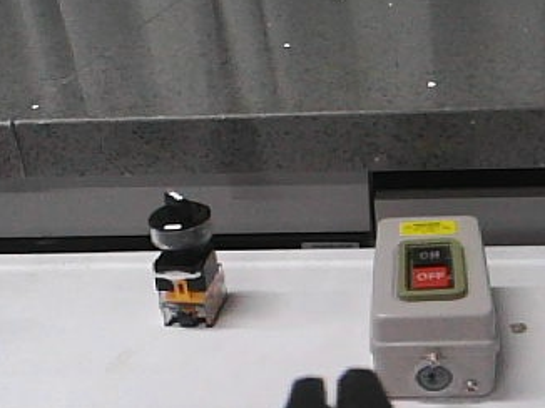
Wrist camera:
**Question:** What gripper opening do I need for the grey switch box? [cm] Digits only.
**Answer:** 5.6

**Question:** How much distance separates the camera from the grey switch box? [cm] Digits only.
**Answer:** 37.7

